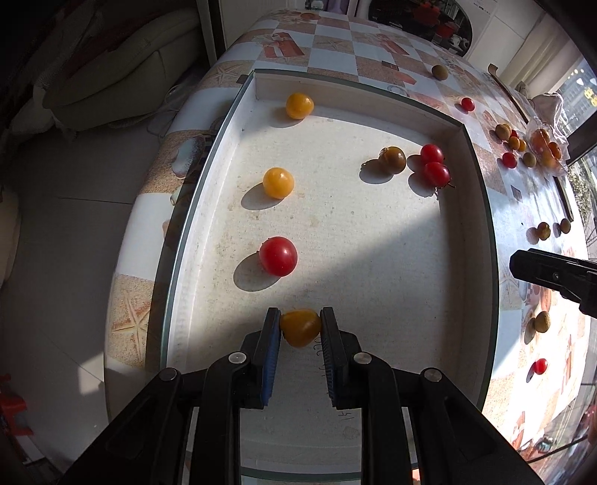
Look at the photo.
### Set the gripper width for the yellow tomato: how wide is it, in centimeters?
2.1 cm

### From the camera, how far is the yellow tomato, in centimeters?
11.1 cm

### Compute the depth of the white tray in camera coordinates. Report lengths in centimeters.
13.9 cm

